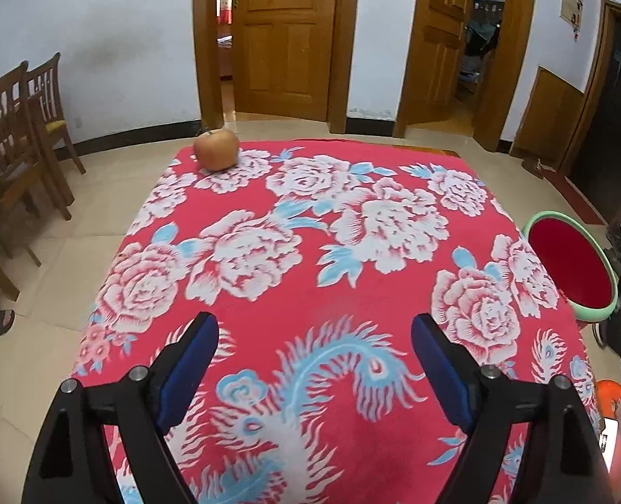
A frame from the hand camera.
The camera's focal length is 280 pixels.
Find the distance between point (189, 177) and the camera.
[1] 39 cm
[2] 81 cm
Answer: [1] 39 cm
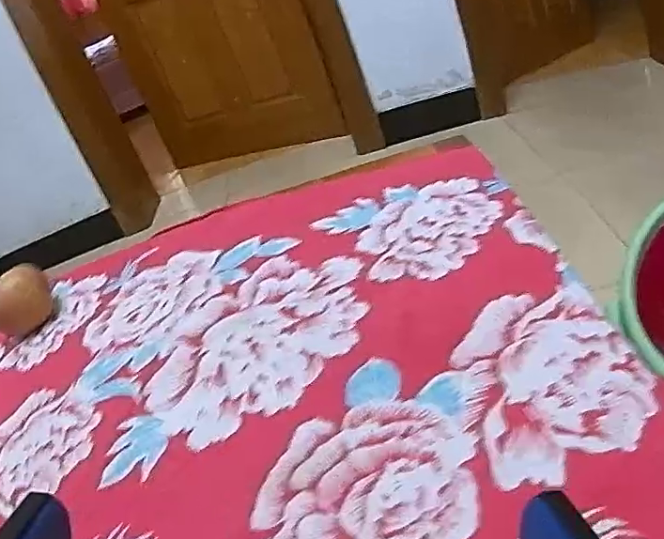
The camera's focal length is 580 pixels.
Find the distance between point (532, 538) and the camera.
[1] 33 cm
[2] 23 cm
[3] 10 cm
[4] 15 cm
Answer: [3] 10 cm
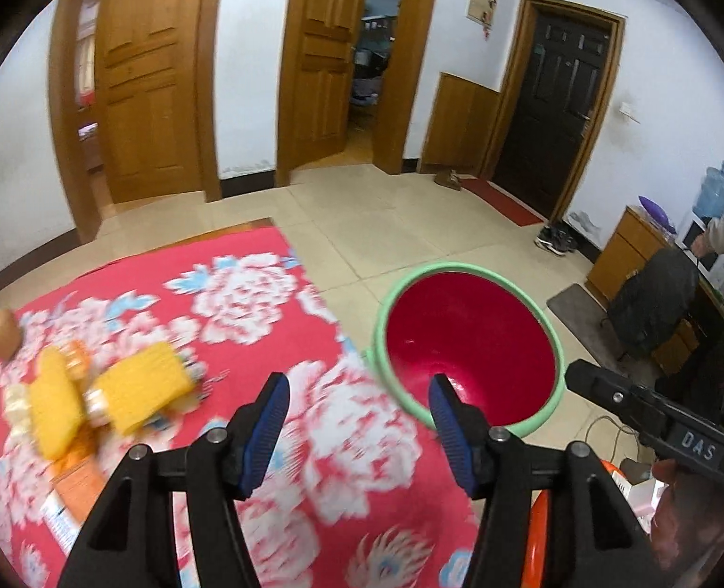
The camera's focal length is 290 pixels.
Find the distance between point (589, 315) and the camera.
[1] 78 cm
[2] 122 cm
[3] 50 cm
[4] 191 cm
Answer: [2] 122 cm
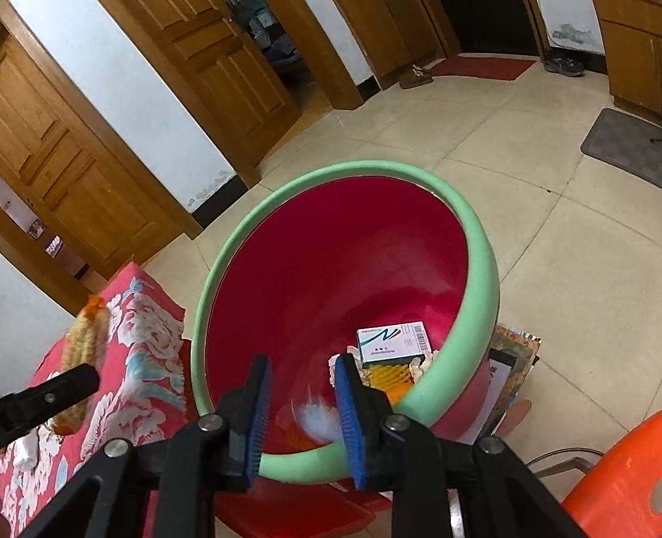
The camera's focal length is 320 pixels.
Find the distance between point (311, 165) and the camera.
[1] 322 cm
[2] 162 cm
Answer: [2] 162 cm
